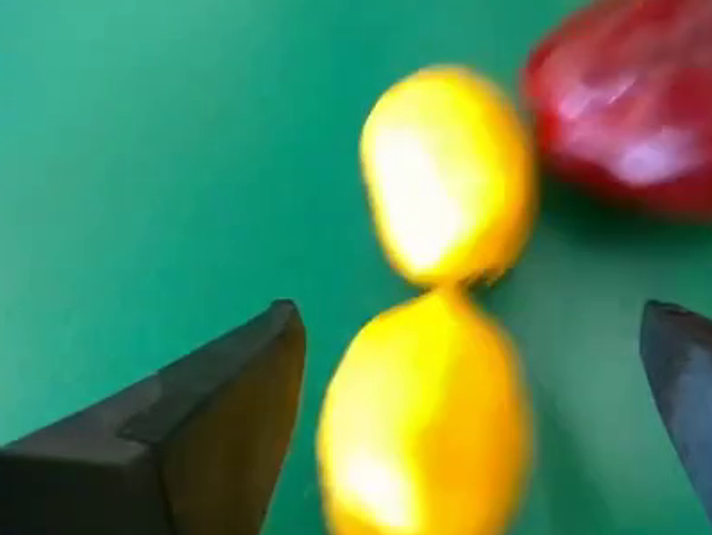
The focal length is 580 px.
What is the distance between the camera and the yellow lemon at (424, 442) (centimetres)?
Roughly 12.1 cm
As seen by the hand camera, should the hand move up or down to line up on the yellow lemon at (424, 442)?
Down
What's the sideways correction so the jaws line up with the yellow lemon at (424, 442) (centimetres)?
1.0 cm to the left
